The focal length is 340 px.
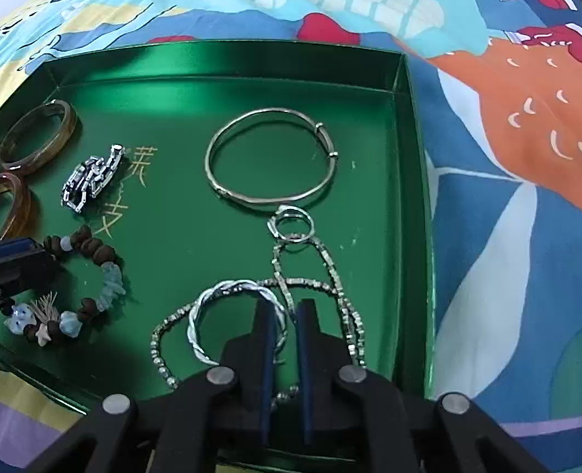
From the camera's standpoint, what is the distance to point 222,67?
21.0 centimetres

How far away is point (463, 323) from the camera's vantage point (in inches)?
4.58

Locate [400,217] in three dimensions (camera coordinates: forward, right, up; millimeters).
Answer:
(152, 51, 9)

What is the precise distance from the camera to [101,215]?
0.529ft

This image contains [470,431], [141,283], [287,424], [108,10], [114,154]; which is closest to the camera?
[470,431]

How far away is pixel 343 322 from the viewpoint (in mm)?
130

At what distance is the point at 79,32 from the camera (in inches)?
12.41

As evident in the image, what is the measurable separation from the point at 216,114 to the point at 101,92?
0.114 meters

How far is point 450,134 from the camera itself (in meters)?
0.170

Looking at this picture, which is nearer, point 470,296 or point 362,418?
point 362,418

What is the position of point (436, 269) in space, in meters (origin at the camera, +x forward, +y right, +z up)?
(0.132, 0.061, -0.014)

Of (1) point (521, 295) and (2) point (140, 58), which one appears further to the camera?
(2) point (140, 58)

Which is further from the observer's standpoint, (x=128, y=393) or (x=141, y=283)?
(x=141, y=283)

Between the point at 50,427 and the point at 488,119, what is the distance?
28.3 centimetres

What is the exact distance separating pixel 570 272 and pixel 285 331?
5.10 inches

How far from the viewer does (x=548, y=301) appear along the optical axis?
0.110 metres

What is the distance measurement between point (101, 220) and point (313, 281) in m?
0.115

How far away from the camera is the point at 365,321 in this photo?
130mm

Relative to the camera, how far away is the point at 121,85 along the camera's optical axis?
22.3 cm

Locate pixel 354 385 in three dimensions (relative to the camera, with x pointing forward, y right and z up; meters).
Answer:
(0.078, 0.016, -0.037)

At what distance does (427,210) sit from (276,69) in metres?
0.147

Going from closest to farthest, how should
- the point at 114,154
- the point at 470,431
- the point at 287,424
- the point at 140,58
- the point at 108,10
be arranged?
the point at 470,431 → the point at 287,424 → the point at 114,154 → the point at 140,58 → the point at 108,10

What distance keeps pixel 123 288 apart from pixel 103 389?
0.047 metres
